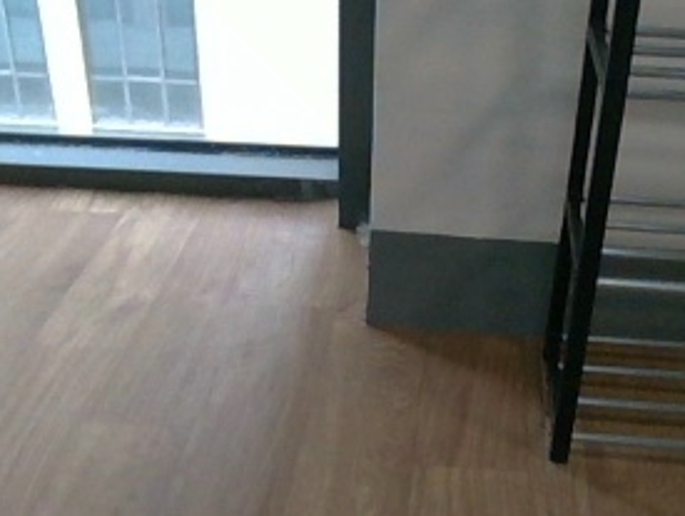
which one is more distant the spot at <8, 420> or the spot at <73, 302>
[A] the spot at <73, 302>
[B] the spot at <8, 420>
A
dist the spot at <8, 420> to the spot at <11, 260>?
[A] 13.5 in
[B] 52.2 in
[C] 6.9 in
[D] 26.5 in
A
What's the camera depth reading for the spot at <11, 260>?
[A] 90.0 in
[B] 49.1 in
B
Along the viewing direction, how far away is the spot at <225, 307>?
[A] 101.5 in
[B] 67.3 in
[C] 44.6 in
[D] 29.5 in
C
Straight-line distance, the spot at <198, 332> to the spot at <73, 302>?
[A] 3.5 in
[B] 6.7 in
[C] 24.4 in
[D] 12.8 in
B
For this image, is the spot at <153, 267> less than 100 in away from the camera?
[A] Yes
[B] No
A
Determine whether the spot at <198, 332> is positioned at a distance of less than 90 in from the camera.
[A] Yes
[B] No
A
